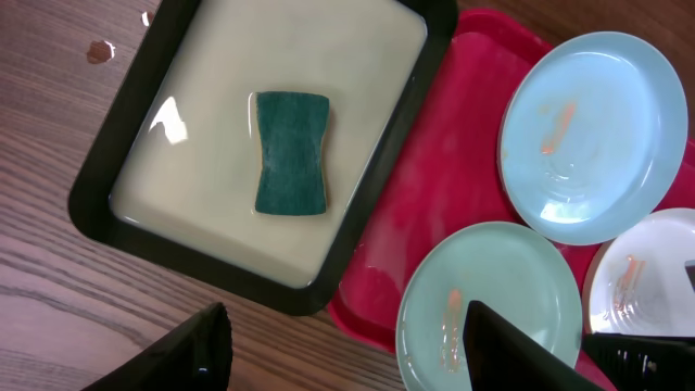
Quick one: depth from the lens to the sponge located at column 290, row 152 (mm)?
256 mm
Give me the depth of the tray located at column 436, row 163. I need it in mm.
308 mm
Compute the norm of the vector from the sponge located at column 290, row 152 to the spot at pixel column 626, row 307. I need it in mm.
371 mm
